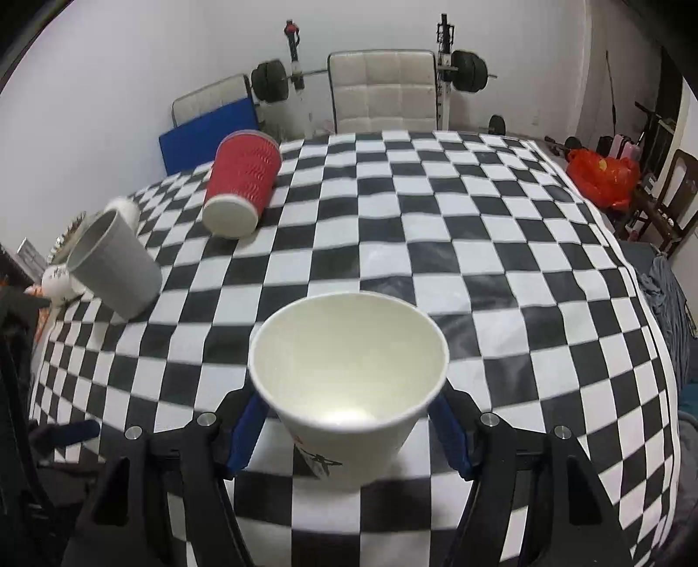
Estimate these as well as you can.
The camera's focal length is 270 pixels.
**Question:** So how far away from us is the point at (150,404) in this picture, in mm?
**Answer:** 183 mm.

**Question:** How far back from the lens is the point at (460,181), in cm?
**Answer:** 30.5 cm.

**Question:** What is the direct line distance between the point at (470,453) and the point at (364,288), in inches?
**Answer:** 6.9 in.

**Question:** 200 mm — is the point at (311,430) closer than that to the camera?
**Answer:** Yes.

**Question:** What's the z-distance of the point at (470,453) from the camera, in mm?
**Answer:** 63 mm.

